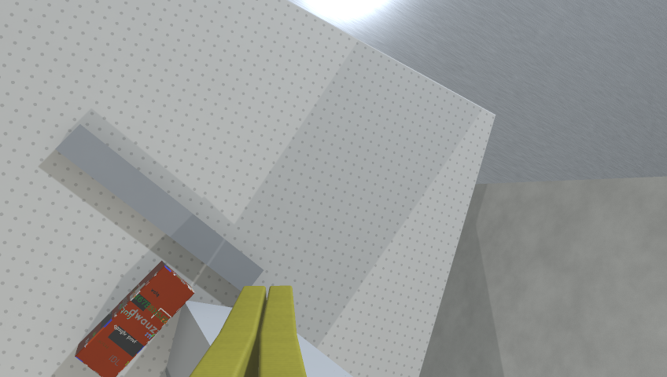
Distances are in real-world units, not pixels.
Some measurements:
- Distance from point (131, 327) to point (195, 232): 8.7 cm
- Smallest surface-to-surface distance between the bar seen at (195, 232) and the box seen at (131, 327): 1.9 cm
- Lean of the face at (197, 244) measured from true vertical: 90°
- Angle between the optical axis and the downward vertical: 23°
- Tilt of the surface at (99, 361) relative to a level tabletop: 0°
